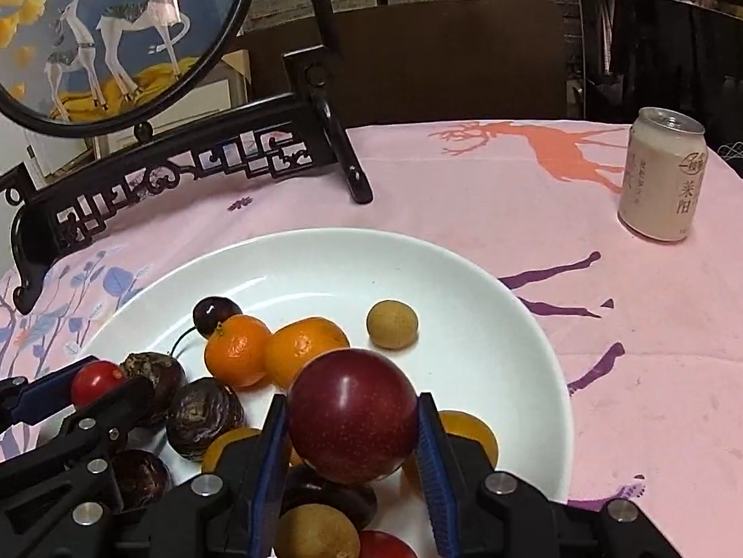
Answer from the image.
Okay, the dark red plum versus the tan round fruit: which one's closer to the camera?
the dark red plum

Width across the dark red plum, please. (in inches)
1.3 in

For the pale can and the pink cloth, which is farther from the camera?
the pale can

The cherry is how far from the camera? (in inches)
8.5 in

